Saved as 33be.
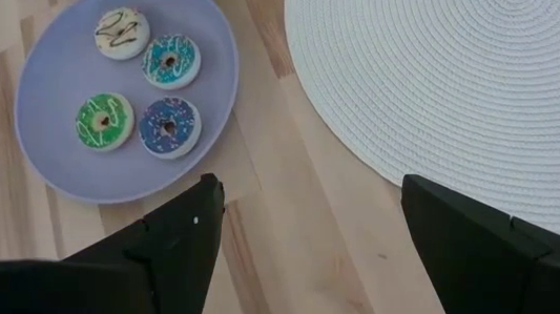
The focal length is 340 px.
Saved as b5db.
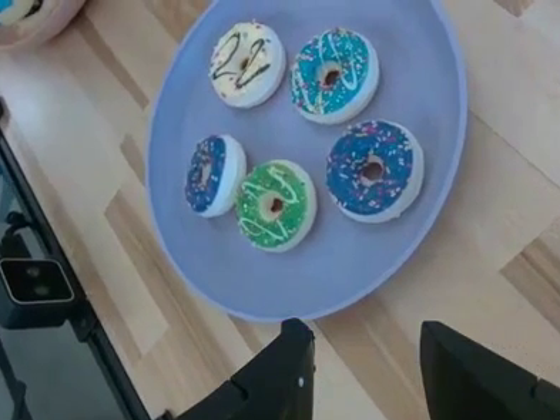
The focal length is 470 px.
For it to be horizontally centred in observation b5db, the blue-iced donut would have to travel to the left.
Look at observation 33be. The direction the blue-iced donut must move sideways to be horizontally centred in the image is right.
